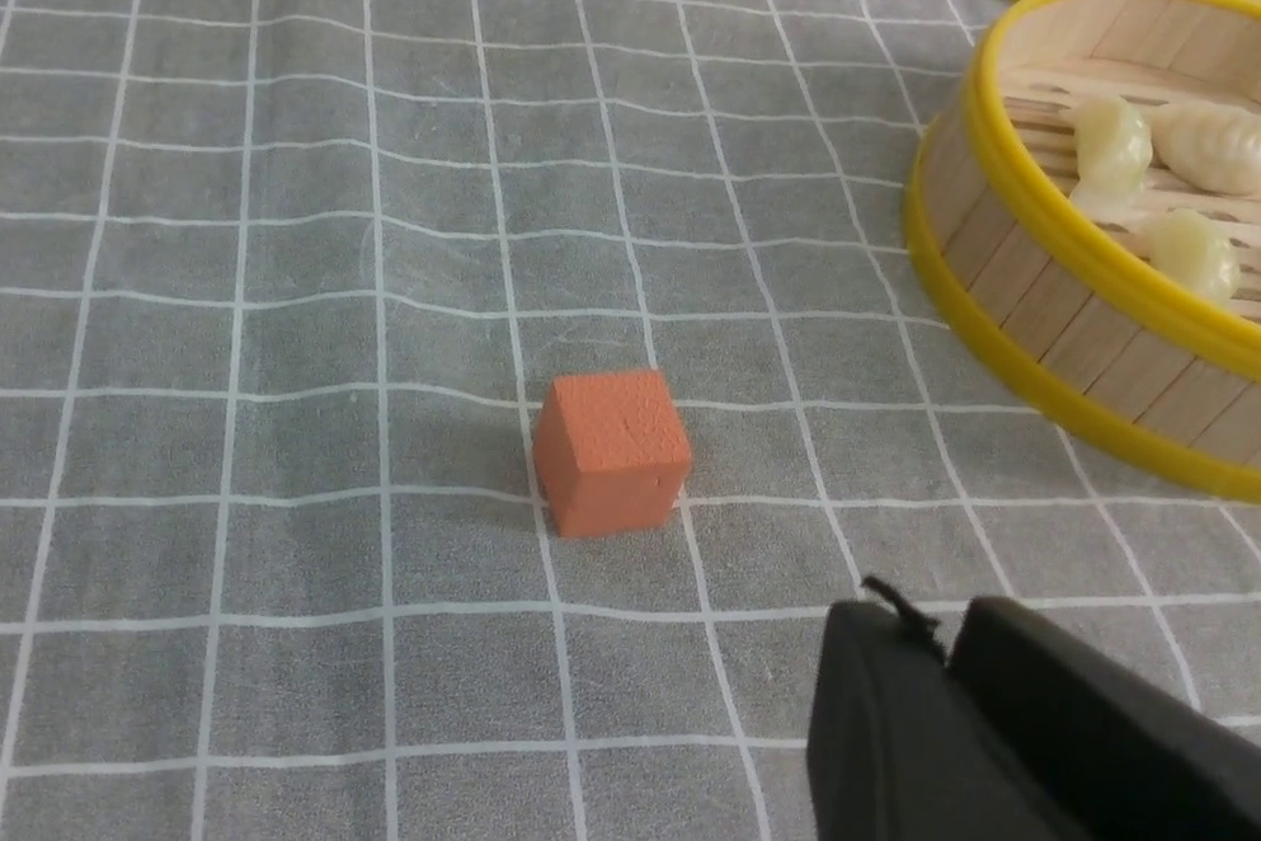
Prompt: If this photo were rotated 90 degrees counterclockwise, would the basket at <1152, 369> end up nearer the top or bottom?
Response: Top.

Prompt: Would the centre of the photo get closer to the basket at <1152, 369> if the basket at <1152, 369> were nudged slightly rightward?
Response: No.

